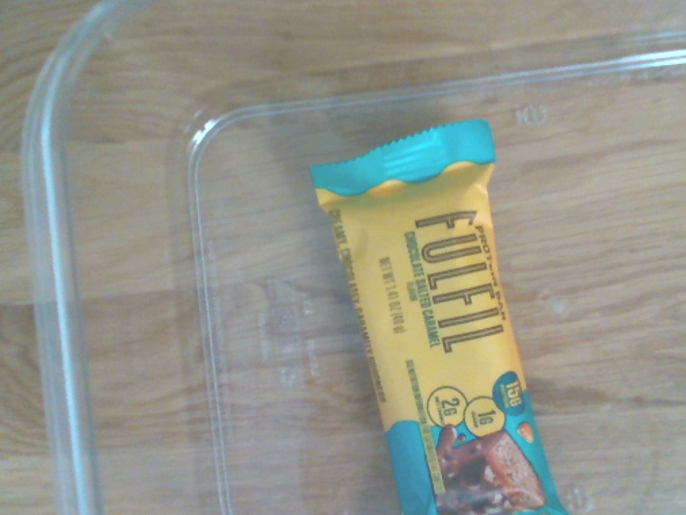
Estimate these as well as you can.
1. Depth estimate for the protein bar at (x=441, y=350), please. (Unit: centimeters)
Roughly 23.7 centimeters from the viewpoint.
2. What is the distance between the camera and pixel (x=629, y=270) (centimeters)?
It's roughly 26.8 centimeters from the lens.
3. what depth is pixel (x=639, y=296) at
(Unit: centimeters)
26.7 centimeters.
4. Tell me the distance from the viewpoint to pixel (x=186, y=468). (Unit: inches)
Around 10.9 inches.
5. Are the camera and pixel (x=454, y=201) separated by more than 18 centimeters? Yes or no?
Yes
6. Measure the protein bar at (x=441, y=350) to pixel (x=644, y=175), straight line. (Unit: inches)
roughly 3.6 inches
